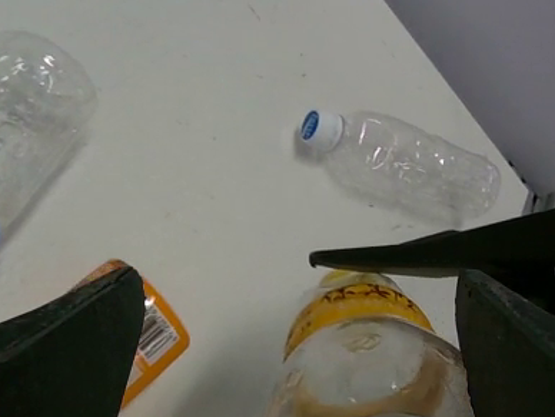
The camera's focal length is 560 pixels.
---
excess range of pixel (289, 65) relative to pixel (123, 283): 363 mm.
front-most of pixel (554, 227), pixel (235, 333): Pixel (554, 227).
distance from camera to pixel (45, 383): 100 mm.
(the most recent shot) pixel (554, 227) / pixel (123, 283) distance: 138 mm.
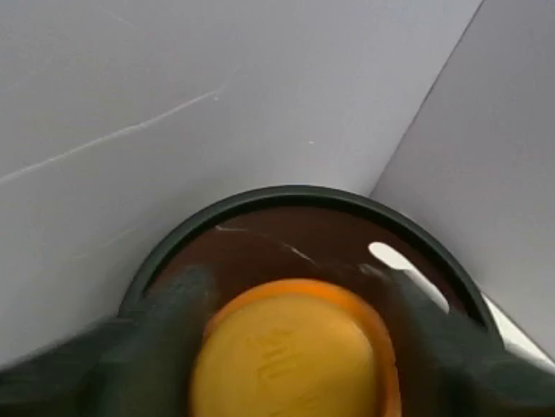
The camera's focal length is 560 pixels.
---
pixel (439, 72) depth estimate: 479 mm.
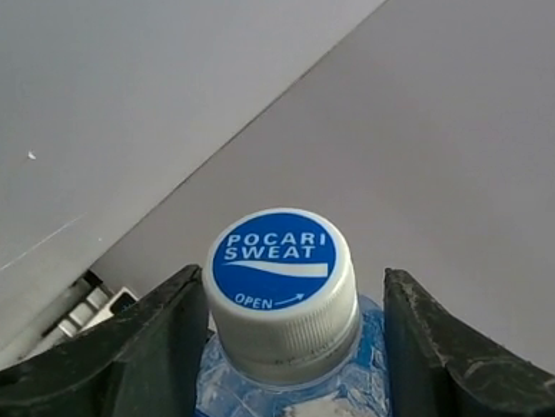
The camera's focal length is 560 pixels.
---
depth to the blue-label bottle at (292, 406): 135 mm.
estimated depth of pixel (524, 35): 391 mm.
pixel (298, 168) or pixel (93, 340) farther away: Pixel (298, 168).
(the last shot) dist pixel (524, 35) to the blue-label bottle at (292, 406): 354 mm.
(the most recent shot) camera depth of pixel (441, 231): 478 mm.
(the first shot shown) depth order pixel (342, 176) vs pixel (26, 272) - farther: Pixel (342, 176).
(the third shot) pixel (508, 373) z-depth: 76 mm.
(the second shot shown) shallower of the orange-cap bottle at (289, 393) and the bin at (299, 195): The orange-cap bottle.
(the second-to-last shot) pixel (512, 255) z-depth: 522 mm.
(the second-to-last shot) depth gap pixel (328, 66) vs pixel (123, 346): 230 mm.
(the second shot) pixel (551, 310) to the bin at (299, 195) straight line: 343 mm.
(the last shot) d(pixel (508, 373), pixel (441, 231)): 417 mm.
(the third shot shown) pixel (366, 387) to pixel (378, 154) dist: 346 mm.
